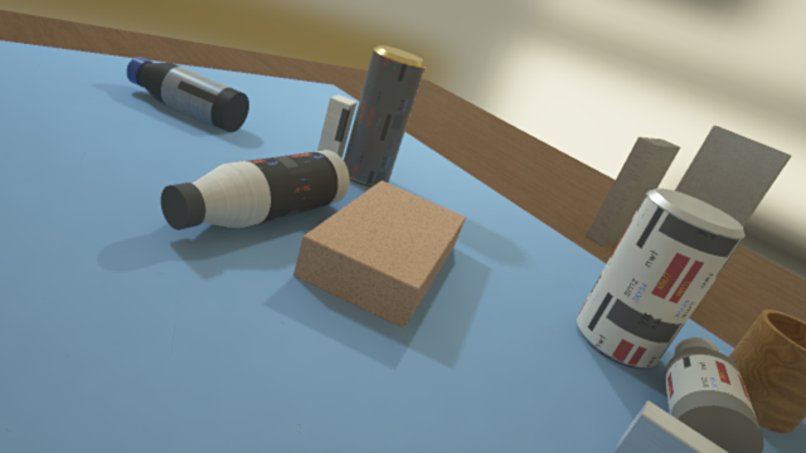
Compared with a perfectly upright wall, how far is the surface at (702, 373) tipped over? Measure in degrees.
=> 53
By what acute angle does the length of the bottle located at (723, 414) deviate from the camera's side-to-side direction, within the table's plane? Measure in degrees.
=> 66
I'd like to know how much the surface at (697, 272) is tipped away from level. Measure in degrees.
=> 90
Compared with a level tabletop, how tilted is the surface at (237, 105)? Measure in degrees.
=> 90
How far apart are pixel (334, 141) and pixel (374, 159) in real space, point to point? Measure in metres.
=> 0.049
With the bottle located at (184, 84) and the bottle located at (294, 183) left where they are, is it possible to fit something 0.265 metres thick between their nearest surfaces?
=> no
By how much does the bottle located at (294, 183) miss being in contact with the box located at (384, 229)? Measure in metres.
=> 0.018
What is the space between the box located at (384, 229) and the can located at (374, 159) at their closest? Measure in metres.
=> 0.052
